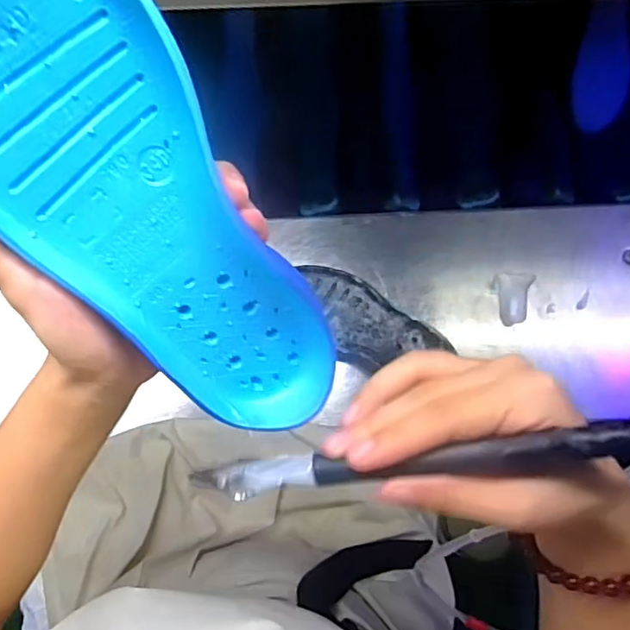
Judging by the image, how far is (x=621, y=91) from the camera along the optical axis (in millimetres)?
762

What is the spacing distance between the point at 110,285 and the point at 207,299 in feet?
0.143

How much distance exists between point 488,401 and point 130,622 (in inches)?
7.88

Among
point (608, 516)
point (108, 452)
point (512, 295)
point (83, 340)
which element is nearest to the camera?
point (83, 340)

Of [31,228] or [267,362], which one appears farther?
[267,362]

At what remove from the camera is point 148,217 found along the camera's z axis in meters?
0.224

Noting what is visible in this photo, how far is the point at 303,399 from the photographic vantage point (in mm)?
275

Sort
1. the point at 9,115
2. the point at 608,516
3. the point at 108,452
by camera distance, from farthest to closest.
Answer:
the point at 108,452 > the point at 608,516 > the point at 9,115

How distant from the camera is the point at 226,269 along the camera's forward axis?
0.245 metres

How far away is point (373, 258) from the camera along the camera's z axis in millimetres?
629

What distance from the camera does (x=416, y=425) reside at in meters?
0.218

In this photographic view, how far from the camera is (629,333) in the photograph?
0.682 metres

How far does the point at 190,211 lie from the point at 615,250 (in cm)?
60.3

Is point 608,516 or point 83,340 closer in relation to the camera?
point 83,340

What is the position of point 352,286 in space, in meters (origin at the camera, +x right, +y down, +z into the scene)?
(0.035, -0.027, 0.598)

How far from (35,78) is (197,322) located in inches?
4.46

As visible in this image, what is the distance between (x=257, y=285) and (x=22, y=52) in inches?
4.91

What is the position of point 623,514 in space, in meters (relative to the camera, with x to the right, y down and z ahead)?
(0.133, 0.089, 0.260)

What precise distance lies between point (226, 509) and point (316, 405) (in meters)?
0.330

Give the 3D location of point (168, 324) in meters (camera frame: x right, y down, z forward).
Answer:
(-0.067, 0.005, 0.245)

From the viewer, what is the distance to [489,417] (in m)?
0.218

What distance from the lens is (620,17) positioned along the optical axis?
741 mm

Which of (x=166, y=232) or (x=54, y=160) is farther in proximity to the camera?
(x=166, y=232)
